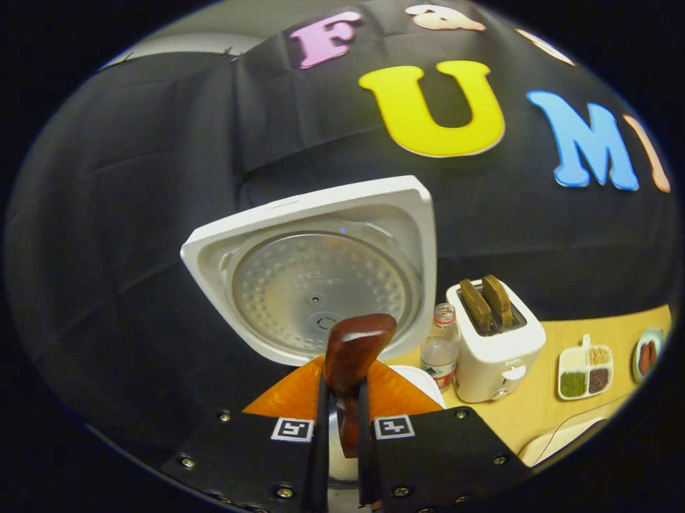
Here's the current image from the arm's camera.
how far away is the spoon handle at (x=351, y=353) from the small bottle at (x=441, y=348)
Tell me briefly.
24.9cm or so.
Along the viewing direction, how far away is the white toaster at (x=497, y=349)? Tell me briefly.
Looks like 22.4cm.
Say the depth of the small bottle at (x=441, y=348). Tell me briefly.
Estimated at 27.3cm.
What depth does the camera see the spoon handle at (x=351, y=353) at? Tell me briefly.
It's roughly 8.7cm from the lens.
please estimate depth for the surface at (x=392, y=375)
Tell me briefly.
About 10.9cm.
Let me check the distance from the surface at (x=395, y=345) to the white toaster at (x=497, y=349). Tell me briefly.
Best guess: 15.4cm.
Depth of the surface at (x=196, y=301) from the viewer? Tell me briefly.
Estimated at 83.5cm.
